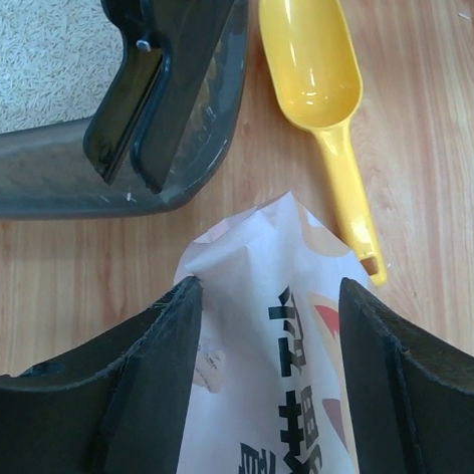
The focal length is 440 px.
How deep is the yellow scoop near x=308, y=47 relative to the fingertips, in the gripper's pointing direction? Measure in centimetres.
Roughly 21.5 centimetres ahead of the tips.
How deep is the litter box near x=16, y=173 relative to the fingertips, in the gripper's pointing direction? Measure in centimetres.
Roughly 9.4 centimetres ahead of the tips.
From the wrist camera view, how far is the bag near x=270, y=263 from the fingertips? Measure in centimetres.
About 1.9 centimetres straight-line.
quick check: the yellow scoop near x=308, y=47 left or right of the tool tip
My answer: right.
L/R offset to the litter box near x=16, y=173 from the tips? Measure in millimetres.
139 millimetres left or so.
